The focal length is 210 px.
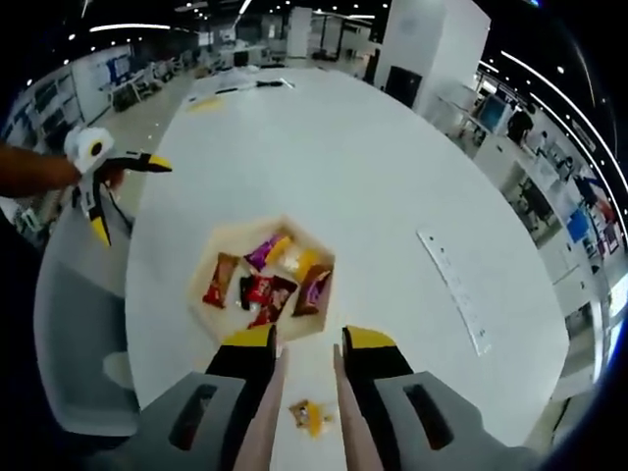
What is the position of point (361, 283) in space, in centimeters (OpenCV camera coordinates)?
(8.1, 7.4, 32.0)

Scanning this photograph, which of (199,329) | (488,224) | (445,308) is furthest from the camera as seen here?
(488,224)

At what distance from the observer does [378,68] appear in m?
2.272

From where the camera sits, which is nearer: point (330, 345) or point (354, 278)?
point (330, 345)

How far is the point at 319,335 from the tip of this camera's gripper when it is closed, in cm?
16.3

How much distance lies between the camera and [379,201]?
430 mm

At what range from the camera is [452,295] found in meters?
0.317

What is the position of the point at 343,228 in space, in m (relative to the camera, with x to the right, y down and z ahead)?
(0.061, -0.016, 0.378)

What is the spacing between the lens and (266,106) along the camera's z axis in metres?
0.682

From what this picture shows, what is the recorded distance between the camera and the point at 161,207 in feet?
1.188

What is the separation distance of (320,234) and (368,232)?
9.2cm

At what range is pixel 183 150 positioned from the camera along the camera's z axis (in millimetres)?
484

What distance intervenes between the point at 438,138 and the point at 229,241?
36.27 inches

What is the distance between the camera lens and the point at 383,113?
2.555 feet

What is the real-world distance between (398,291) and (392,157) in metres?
0.412

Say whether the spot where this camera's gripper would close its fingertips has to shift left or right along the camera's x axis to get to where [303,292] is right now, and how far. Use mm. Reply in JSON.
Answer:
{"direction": "left", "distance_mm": 21}

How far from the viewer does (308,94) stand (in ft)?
2.652

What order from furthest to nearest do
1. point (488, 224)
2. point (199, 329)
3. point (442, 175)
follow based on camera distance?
point (442, 175) → point (488, 224) → point (199, 329)

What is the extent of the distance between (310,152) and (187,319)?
46.2 cm

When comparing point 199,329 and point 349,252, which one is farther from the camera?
point 349,252

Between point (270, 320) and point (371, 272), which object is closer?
point (270, 320)

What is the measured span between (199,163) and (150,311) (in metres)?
0.371

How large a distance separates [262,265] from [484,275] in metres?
0.474

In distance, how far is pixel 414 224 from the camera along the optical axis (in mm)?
406

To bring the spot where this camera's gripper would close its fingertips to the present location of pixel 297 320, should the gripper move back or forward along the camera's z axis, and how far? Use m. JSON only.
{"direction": "forward", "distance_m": 0.140}

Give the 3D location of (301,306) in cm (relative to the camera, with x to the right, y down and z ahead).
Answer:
(-1.2, 9.4, 26.8)

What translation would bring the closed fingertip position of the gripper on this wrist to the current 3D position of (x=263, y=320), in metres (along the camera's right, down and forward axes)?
(-0.073, 0.055, 0.126)
